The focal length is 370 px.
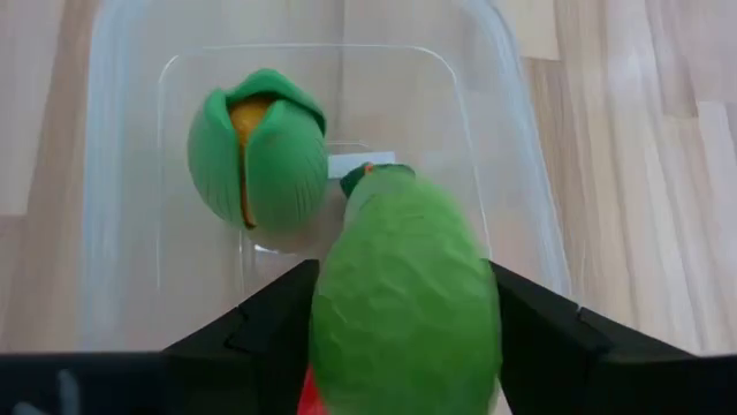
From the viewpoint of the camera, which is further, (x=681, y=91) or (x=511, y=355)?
(x=681, y=91)

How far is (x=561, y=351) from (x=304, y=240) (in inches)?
5.07

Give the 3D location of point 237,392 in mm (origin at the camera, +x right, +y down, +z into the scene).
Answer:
(-18, 26, 53)

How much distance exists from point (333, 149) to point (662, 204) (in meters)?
0.200

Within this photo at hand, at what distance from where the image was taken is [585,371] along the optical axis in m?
0.061

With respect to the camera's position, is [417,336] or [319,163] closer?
[417,336]

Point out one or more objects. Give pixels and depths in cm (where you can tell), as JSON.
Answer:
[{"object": "clear tupperware", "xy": [127, 231]}, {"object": "yellow core", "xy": [247, 117], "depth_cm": 9.8}]

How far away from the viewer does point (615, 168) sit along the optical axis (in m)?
0.222

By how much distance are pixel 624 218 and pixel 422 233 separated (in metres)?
0.196

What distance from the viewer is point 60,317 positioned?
0.152m

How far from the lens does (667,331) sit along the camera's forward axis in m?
0.206

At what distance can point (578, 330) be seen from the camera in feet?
0.216

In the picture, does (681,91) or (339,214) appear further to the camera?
(681,91)

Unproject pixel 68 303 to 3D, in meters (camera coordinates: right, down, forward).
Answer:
(-0.123, 0.039, 0.154)

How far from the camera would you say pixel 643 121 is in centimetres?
23.3

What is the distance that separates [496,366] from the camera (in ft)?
0.253

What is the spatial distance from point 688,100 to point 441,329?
0.281 meters

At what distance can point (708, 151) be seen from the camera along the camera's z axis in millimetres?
238
